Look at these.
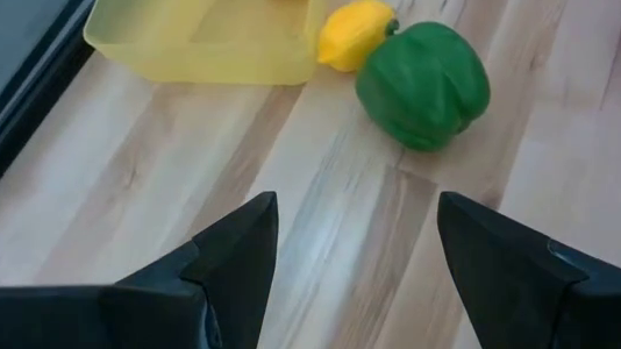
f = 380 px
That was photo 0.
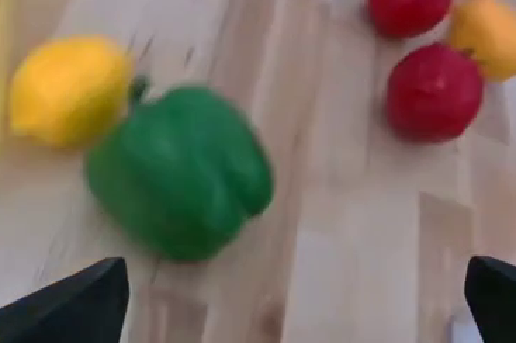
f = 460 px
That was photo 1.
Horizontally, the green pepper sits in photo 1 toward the left.
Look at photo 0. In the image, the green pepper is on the right.
